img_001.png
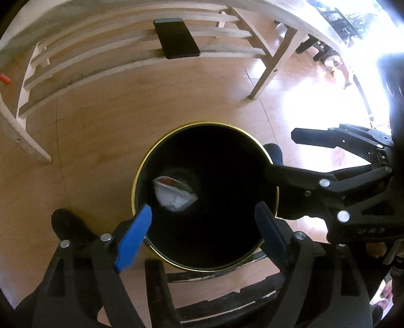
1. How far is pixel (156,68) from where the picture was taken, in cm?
Approx. 49.2 centimeters
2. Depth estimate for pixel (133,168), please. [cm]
Approx. 43.3 centimeters
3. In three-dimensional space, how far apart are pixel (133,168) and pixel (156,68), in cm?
Approx. 37.0 centimeters
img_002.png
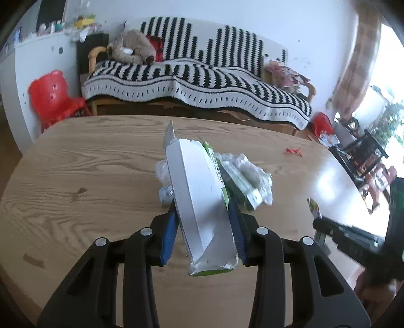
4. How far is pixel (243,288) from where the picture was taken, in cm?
Approx. 16.2 centimeters
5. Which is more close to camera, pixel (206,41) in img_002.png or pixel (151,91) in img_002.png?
Pixel (151,91) in img_002.png
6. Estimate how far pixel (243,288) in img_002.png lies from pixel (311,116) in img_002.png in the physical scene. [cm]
Approx. 243.3 centimeters
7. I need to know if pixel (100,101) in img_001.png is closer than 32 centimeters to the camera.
No
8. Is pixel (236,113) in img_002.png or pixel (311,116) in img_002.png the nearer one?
Pixel (236,113) in img_002.png
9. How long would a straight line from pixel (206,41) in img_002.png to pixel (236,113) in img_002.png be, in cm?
Approx. 76.4 centimeters
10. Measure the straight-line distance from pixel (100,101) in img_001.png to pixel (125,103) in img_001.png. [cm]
Approx. 9.4 centimeters
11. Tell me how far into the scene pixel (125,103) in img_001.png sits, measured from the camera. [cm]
Approx. 44.7 centimeters
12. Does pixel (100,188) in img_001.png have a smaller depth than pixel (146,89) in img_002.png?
Yes
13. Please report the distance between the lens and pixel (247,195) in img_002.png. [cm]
Approx. 24.5 centimeters
